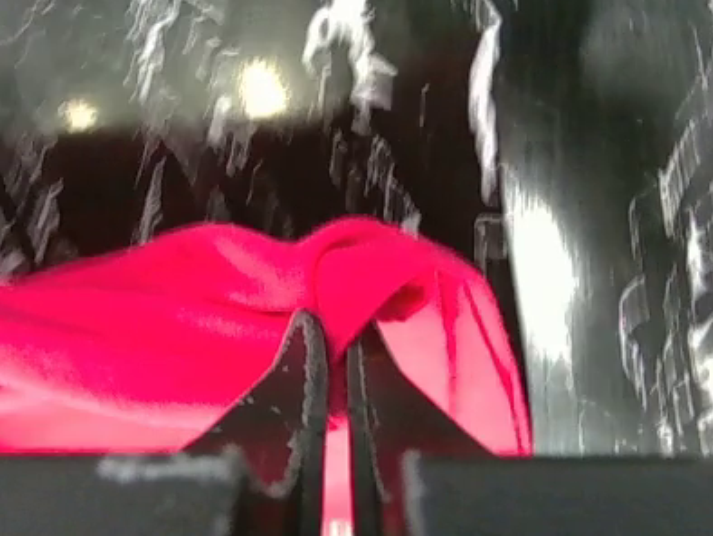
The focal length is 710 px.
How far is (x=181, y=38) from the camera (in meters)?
0.247

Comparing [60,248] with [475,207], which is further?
[60,248]

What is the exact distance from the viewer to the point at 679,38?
21.4 centimetres

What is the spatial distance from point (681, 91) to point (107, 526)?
23.0 cm

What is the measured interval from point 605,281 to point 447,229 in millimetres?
59

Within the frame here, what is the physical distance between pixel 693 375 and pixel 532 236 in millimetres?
81

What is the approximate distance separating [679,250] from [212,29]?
0.179m

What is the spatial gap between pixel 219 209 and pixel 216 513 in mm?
247

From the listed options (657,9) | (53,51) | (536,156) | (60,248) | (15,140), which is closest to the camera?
(657,9)

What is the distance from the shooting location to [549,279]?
259 mm

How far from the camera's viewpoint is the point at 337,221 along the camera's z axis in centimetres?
25.6

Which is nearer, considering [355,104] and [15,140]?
[355,104]

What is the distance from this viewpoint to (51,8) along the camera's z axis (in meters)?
0.252

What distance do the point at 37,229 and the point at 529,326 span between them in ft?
0.681

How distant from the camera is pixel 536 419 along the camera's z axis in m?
0.288

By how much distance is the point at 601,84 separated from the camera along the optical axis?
0.737ft

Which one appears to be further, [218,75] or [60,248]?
[60,248]

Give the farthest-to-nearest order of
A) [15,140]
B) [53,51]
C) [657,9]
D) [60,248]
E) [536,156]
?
[60,248], [15,140], [53,51], [536,156], [657,9]

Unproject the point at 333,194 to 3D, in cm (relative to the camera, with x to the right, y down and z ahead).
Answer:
(-0.8, -2.7, 26.2)

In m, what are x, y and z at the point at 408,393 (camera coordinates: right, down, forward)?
(0.007, 0.017, 0.100)

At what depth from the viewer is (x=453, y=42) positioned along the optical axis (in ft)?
0.749

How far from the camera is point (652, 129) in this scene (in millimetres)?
228

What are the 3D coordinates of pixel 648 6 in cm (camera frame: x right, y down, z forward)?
(8.9, -7.9, 21.1)
